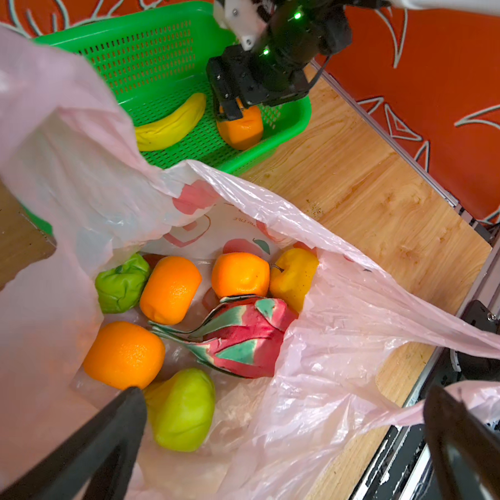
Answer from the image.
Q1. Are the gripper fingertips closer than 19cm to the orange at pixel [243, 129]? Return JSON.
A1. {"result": false}

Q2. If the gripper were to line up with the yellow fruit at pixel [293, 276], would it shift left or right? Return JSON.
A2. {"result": "right"}

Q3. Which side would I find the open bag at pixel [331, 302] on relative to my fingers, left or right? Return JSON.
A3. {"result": "right"}

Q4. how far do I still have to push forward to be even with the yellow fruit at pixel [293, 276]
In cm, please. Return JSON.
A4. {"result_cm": 22.8}

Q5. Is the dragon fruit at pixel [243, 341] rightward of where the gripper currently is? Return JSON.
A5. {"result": false}

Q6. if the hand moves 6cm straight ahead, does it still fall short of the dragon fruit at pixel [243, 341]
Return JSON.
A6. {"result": true}

